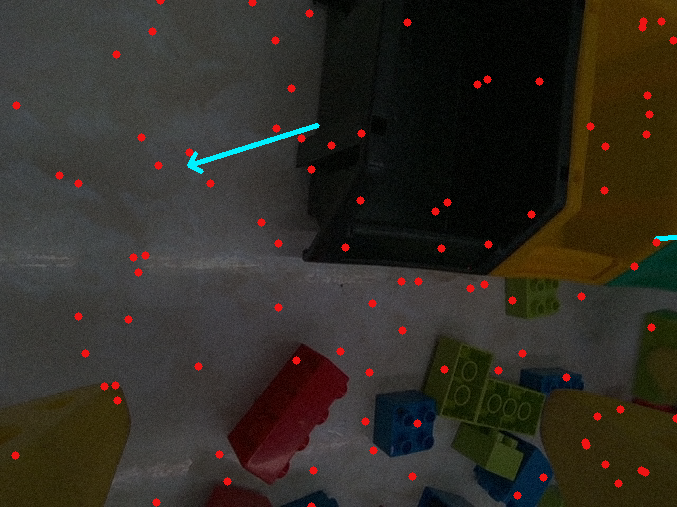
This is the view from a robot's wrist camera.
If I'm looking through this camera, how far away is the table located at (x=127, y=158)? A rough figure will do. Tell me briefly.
It's roughly 19 cm from the lens.
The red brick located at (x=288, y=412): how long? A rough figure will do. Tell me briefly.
Around 6 cm long.
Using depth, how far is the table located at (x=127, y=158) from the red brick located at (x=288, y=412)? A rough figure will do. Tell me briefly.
Around 14 cm.
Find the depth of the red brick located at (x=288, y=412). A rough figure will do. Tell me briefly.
Estimated at 20 cm.
